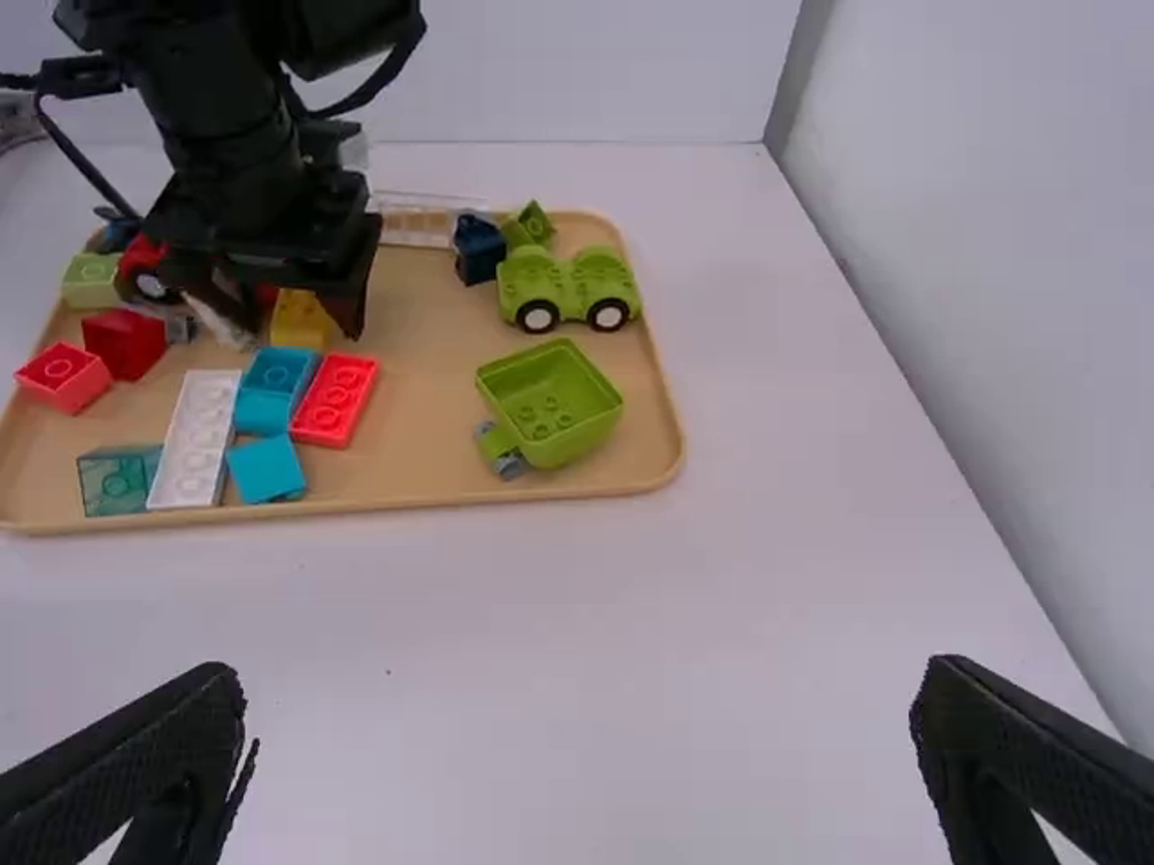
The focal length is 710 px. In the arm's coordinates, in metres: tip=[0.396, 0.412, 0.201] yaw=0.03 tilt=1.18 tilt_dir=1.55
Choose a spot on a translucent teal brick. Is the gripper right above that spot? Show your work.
Translucent teal brick: pixel (119, 480)
Spot straight below the gripper: below the image
Error right in the image ≈ -0.221 m
Error up in the image ≈ 0.191 m
Image right, in the arm's axes = (cos(yaw), sin(yaw)) = (cos(0.03), sin(0.03)) = (1.000, 0.030)
Image up, in the arm's axes = (-sin(yaw), cos(yaw)) = (-0.030, 1.000)
Move = error right * image right + error up * image up = -0.221 * (1.000, 0.030) + 0.191 * (-0.030, 1.000) = (-0.227, 0.184) m
New position = tip + move = (0.396, 0.412) + (-0.227, 0.184) = (0.169, 0.596) m
Length of the move = sqrt((-0.227)^2 + 0.184^2) = 0.292 m
Lined up (within 0.02 m)? 0.292 >= 0.02, so no
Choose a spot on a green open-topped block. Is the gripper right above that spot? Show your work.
Green open-topped block: pixel (550, 402)
Spot straight below the gripper: below the image
Error right in the image ≈ 0.003 m
Error up in the image ≈ 0.253 m
Image right, in the arm's axes = (cos(yaw), sin(yaw)) = (cos(0.03), sin(0.03)) = (1.000, 0.030)
Image up, in the arm's axes = (-sin(yaw), cos(yaw)) = (-0.030, 1.000)
Move = error right * image right + error up * image up = 0.003 * (1.000, 0.030) + 0.253 * (-0.030, 1.000) = (-0.005, 0.253) m
New position = tip + move = (0.396, 0.412) + (-0.005, 0.253) = (0.391, 0.665) m
Length of the move = sqrt((-0.005)^2 + 0.253^2) = 0.253 m
Lined up (within 0.02 m)? 0.253 >= 0.02, so no
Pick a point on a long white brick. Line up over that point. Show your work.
Long white brick: pixel (195, 438)
Spot straight below the gripper: below the image
Error right in the image ≈ -0.192 m
Error up in the image ≈ 0.221 m
Image right, in the arm's axes = (cos(yaw), sin(yaw)) = (cos(0.03), sin(0.03)) = (1.000, 0.030)
Image up, in the arm's axes = (-sin(yaw), cos(yaw)) = (-0.030, 1.000)
Move = error right * image right + error up * image up = -0.192 * (1.000, 0.030) + 0.221 * (-0.030, 1.000) = (-0.199, 0.215) m
New position = tip + move = (0.396, 0.412) + (-0.199, 0.215) = (0.197, 0.627) m
Length of the move = sqrt((-0.199)^2 + 0.215^2) = 0.293 m
Lined up to begin with (within 0.02 m)? 0.293 >= 0.02, so no
